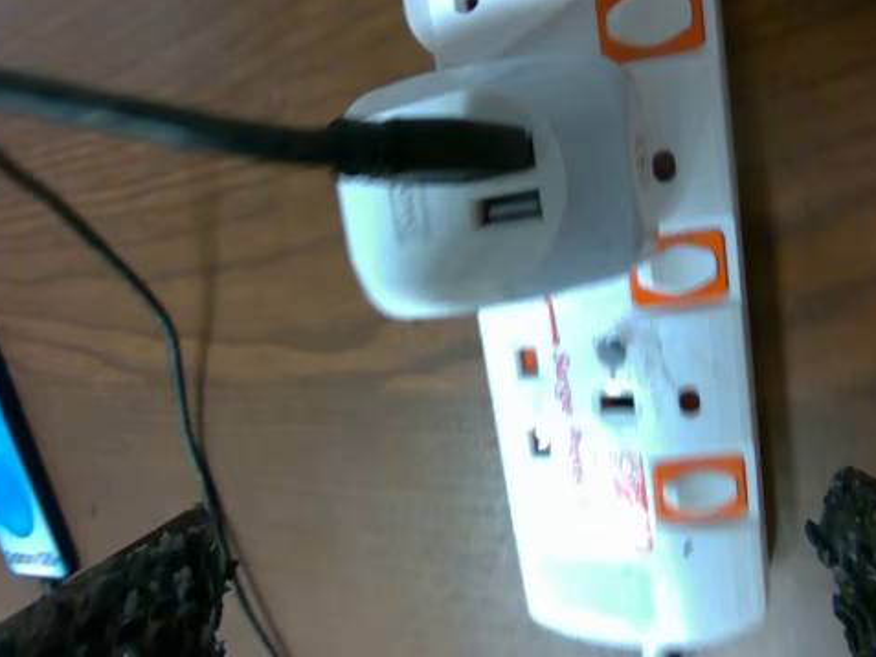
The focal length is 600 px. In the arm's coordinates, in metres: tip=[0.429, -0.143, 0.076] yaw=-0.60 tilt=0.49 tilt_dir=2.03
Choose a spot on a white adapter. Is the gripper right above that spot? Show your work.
White adapter: pixel (469, 244)
Going straight down, the gripper lands at: (601, 422)
Offset right in the image: about -0.018 m
Offset up in the image: about 0.046 m
Image right, in the arm's axes = (cos(yaw), sin(yaw)) = (cos(-0.60), sin(-0.60)) = (0.825, -0.565)
Image up, in the arm's axes = (-sin(yaw), cos(yaw)) = (0.565, 0.825)
Move = offset right * image right + offset up * image up = -0.018 * (0.825, -0.565) + 0.046 * (0.565, 0.825) = (0.011, 0.048) m
Goal = tip + move = (0.429, -0.143) + (0.011, 0.048) = (0.440, -0.095) m
Length of the move = sqrt(0.011^2 + 0.048^2) = 0.049 m
Lined up (within 0.02 m)? 0.049 >= 0.02, so no
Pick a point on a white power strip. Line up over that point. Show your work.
White power strip: pixel (619, 371)
Going straight down, the gripper lands at: (601, 422)
Offset right in the image: about 0.005 m
Offset up in the image: about 0.014 m
Image right, in the arm's axes = (cos(yaw), sin(yaw)) = (cos(-0.60), sin(-0.60)) = (0.825, -0.565)
Image up, in the arm's axes = (-sin(yaw), cos(yaw)) = (0.565, 0.825)
Move = offset right * image right + offset up * image up = 0.005 * (0.825, -0.565) + 0.014 * (0.565, 0.825) = (0.012, 0.009) m
Goal = tip + move = (0.429, -0.143) + (0.012, 0.009) = (0.441, -0.134) m
Length of the move = sqrt(0.012^2 + 0.009^2) = 0.015 m
Lined up before moving (within 0.02 m)? 0.015 < 0.02, so yes
